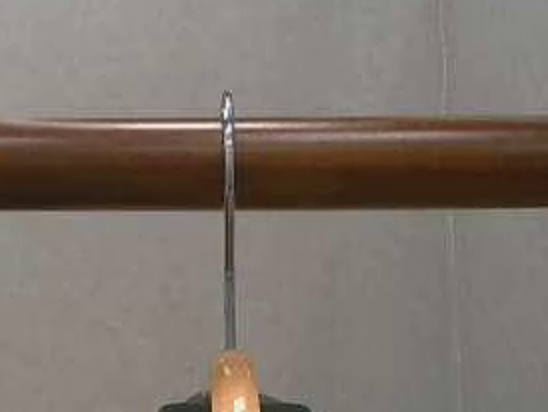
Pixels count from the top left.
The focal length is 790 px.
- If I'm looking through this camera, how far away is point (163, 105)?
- approximately 1.8 m
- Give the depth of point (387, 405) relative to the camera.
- approximately 2.0 m
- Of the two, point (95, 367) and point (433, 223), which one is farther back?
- point (433, 223)
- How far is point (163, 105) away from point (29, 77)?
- approximately 0.3 m
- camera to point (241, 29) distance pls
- approximately 1.9 m
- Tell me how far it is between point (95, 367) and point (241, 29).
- approximately 0.9 m
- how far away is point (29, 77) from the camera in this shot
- approximately 1.7 m
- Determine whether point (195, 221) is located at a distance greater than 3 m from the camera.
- nope
